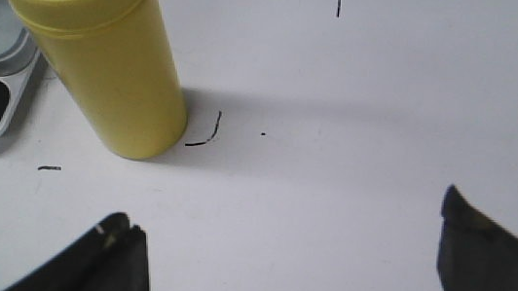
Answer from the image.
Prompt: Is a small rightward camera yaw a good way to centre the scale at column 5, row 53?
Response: no

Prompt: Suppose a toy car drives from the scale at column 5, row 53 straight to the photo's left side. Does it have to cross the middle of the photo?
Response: no

